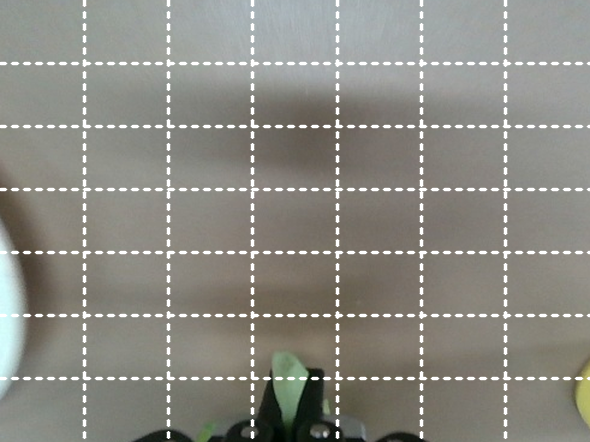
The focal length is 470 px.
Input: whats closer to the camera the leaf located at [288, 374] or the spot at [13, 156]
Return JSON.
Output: {"estimate": "leaf located at [288, 374]"}
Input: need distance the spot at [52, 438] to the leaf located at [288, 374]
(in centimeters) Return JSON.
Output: {"estimate_cm": 20.7}
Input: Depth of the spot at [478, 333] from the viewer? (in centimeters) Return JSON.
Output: {"estimate_cm": 24.1}
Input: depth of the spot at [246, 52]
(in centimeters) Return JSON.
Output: {"estimate_cm": 20.3}
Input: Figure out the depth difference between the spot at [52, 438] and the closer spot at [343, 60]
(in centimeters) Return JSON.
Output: {"estimate_cm": 7.9}
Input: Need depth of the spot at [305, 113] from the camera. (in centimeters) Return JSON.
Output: {"estimate_cm": 21.0}
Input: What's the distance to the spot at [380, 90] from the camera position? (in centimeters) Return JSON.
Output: {"estimate_cm": 20.4}
